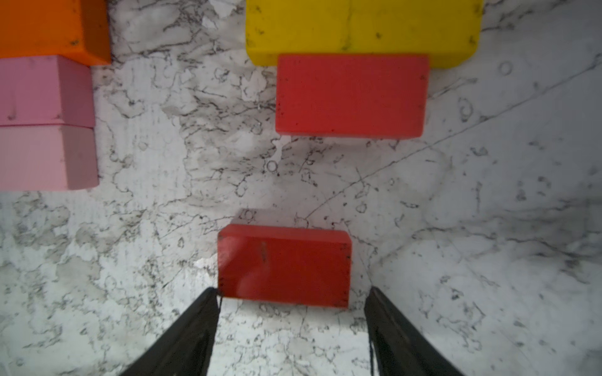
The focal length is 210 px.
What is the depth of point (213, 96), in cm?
10.7
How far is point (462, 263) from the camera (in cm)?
10.3
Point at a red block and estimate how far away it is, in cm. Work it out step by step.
Pixel: (277, 264)
Edges: (218, 261), (350, 269)
Size in pixels = √((350 − 218)² + (269 − 261)²) = 132 px
Physical size ≈ 6.0 cm
Distance = focal length × physical size ÷ size in pixels = 210 × 6.0 ÷ 132 = 9.5 cm
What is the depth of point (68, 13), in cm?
9.6
